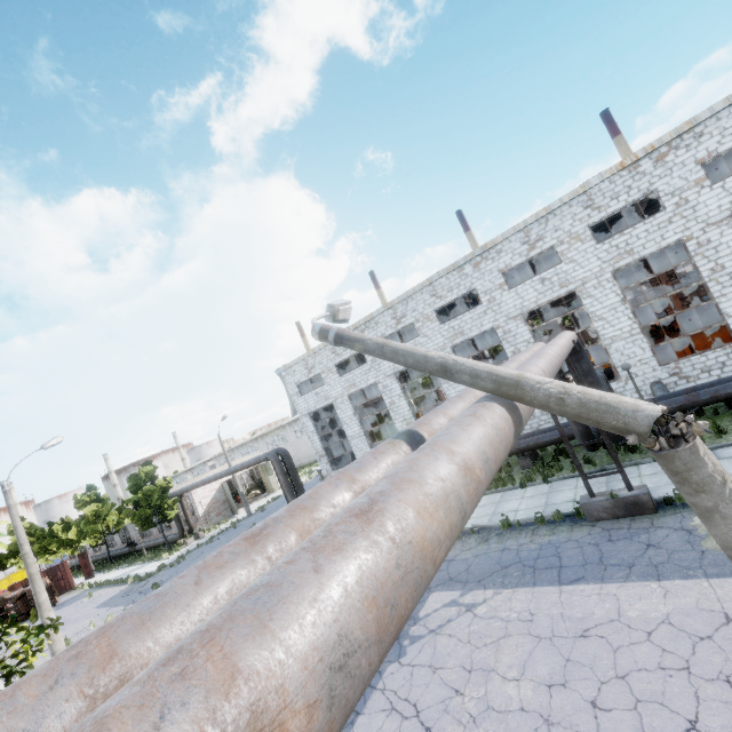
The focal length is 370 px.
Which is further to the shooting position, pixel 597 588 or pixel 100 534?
pixel 100 534

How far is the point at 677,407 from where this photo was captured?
545 inches

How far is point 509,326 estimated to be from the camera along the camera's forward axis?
821 inches

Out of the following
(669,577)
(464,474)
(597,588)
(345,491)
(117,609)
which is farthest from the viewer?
(117,609)

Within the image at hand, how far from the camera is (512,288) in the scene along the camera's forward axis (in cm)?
2044

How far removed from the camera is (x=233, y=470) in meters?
29.5

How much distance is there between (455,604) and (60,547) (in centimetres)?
5544

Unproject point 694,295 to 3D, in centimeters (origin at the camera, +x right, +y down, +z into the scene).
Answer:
(4009, -858, 4462)

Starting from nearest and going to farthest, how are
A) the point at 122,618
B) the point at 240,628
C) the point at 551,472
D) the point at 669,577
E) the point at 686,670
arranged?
the point at 240,628
the point at 122,618
the point at 686,670
the point at 669,577
the point at 551,472

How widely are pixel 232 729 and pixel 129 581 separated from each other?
1514 inches

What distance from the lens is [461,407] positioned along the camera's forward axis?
17.5 feet

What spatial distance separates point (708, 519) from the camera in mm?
3117

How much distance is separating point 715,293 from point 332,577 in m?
21.7

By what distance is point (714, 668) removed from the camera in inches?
222

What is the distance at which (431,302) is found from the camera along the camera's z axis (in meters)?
23.1

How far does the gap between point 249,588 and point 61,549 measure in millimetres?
61396

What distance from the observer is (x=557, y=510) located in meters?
11.6

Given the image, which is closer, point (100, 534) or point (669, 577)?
point (669, 577)

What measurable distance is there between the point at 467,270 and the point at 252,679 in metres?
22.5

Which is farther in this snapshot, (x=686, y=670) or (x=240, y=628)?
(x=686, y=670)

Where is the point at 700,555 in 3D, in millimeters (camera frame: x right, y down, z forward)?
(7202, 4075, 7879)

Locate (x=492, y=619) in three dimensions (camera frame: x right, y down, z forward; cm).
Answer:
(299, 599, 865)

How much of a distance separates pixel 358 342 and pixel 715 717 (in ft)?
23.3
